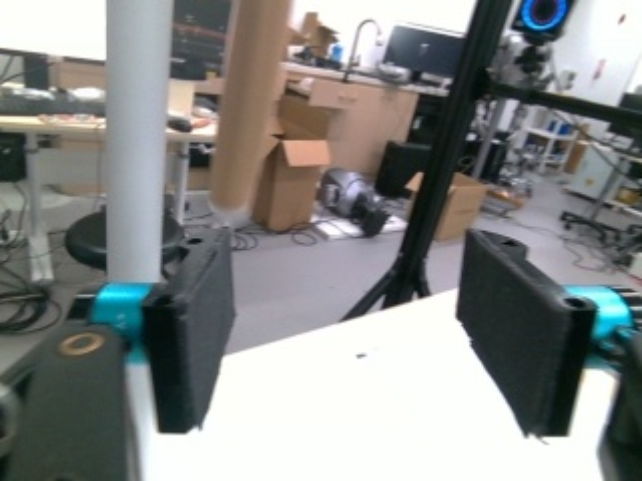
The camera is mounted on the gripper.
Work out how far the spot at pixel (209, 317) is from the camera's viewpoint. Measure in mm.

81 mm

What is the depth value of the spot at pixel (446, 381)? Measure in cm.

57.1 cm

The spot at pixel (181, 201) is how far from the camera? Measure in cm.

200.8 cm

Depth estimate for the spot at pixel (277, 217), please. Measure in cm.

240.6 cm

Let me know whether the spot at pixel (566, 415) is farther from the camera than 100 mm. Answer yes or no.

no

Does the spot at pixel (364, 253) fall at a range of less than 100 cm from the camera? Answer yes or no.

no

